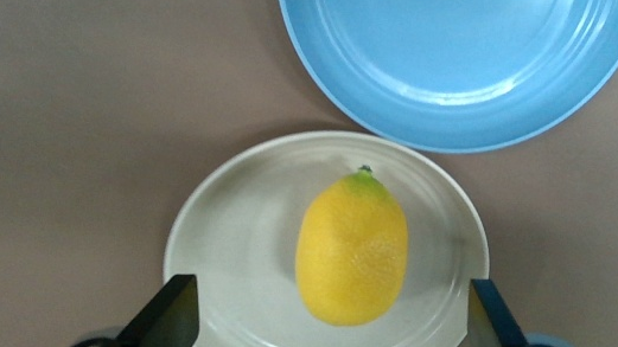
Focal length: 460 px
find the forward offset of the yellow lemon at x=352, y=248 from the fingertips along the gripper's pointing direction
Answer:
7.0 cm.
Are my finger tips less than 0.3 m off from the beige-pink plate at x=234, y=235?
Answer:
Yes.
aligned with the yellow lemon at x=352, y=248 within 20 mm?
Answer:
Yes.
